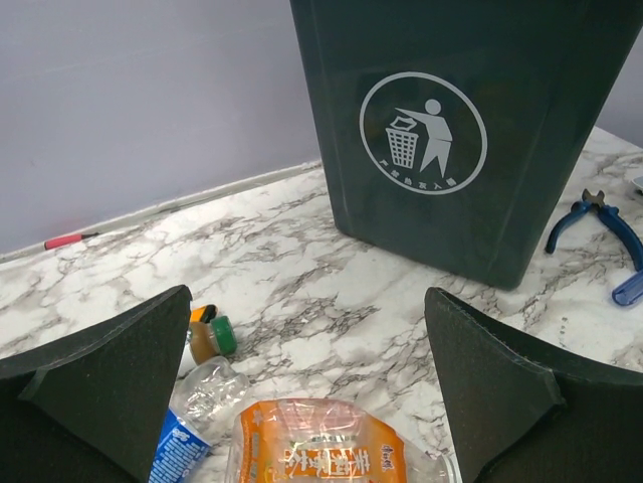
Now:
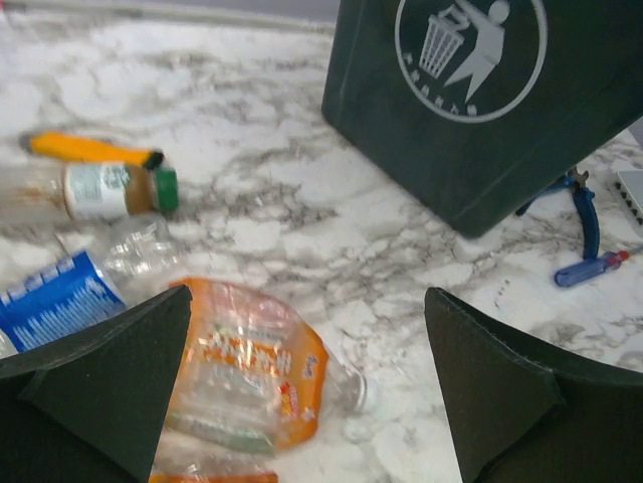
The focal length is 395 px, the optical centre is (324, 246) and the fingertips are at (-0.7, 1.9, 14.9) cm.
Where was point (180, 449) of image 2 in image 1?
out of view
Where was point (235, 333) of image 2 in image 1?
[310, 444]
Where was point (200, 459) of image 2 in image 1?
out of view
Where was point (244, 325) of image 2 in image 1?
[316, 434]
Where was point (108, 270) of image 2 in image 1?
[189, 419]
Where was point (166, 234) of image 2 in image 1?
[230, 372]
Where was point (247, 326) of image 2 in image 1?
[319, 434]
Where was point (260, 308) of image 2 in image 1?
[327, 414]
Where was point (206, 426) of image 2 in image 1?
out of view
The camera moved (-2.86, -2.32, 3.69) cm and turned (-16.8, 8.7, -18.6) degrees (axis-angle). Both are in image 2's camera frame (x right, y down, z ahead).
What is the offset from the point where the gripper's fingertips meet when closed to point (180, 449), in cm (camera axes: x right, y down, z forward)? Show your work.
Same point in image 1: out of view, so can't triangulate
Estimated depth: about 27.7 cm
Right of the camera: about -10.3 cm
Down from the camera: about 14.4 cm
From the fingertips = (right, down, depth) - fingertips = (-10.3, 14.4, 27.7) - (-0.7, 1.9, 14.9) = (-9.6, 12.5, 12.8) cm
Between the fingers? no
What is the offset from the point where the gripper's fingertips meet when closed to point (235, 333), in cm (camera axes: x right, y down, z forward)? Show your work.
Same point in image 1: (310, 444)
Lens distortion: small
Without the rotation = (310, 444) rotated by (16.8, -8.7, 18.6) degrees = (213, 297)
Parallax in y = 297 - 333 = -36 px
Pixels from centre = 297 - 246 = 51 px
Depth = (focal length * move down - pixels from centre * move ahead) / parallax = (395 * (-2.32) - 51 * 3.69) / (-36) = (-916.4 - 188.19) / (-36) = -1104.59 / (-36) = 30.7 cm
Right of the camera = (x - centre x) * depth / focal length = (235 - 324) * 30.7 / 395 = -6.9 cm
Down from the camera = (y - centre y) * depth / focal length = (333 - 246) * 30.7 / 395 = 6.8 cm
From the fingertips = (right, down, depth) - fingertips = (-6.9, 6.8, 30.7) - (-0.7, 1.9, 14.9) = (-6.2, 4.9, 15.8) cm
Between the fingers? no
